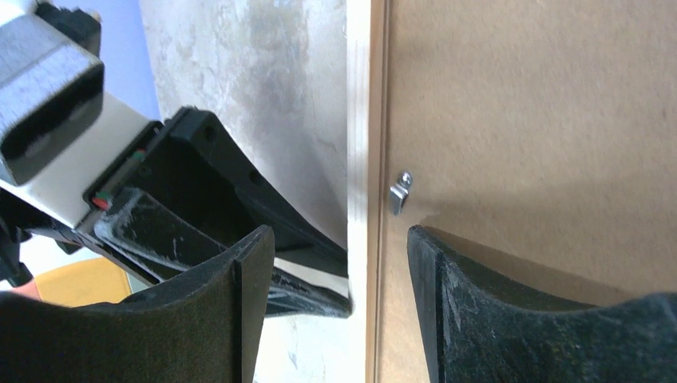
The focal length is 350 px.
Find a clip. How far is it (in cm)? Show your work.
Location: (399, 191)
Edges: (391, 211), (406, 171)
Size in the image = √((406 - 391)² + (211 - 171)²) = 43 px
Physical size ≈ 2.0 cm
Depth = focal length × physical size / size in the image = 350 × 2.0 / 43 = 16.3 cm
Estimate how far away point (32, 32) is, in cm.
10.3
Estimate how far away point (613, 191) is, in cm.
9.7
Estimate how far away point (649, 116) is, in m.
0.088
